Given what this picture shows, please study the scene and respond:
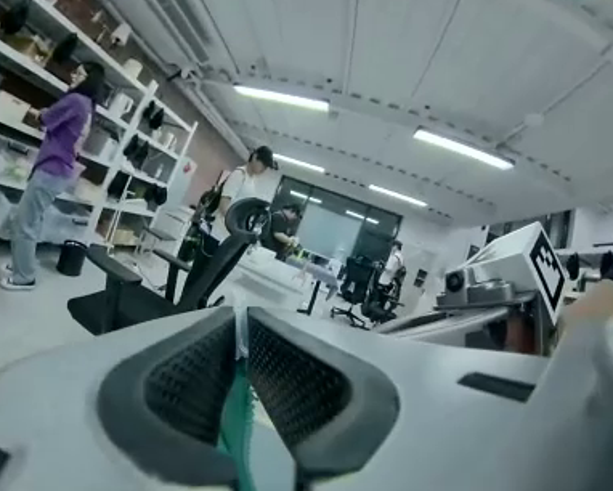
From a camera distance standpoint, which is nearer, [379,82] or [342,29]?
[342,29]

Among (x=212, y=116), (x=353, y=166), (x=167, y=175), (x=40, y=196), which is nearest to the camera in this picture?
(x=40, y=196)

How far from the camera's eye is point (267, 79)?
2.868 meters

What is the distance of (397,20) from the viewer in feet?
4.876

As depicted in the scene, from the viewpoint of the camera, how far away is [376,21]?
156.0 cm

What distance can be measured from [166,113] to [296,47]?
1759mm

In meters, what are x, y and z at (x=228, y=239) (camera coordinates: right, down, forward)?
(-0.250, -0.013, 0.769)

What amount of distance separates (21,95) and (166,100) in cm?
217.4

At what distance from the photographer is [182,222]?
10.481 feet

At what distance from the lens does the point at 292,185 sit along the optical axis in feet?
16.523

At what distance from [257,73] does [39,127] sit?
2.801 metres

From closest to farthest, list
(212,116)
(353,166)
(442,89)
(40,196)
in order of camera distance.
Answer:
1. (40,196)
2. (442,89)
3. (212,116)
4. (353,166)

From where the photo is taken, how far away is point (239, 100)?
144.64 inches

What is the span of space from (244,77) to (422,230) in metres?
4.936

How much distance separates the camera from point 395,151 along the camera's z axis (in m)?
3.999

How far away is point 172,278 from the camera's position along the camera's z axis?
1.243 m

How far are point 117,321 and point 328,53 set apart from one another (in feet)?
9.539

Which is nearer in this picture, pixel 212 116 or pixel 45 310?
pixel 45 310

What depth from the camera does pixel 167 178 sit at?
292.8 centimetres

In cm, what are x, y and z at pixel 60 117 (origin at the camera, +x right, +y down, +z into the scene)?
(-140.9, -68.9, 80.5)

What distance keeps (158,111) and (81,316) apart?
7.683ft

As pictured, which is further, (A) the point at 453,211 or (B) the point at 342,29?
(A) the point at 453,211

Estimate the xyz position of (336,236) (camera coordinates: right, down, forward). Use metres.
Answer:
(0.630, -0.180, 5.311)
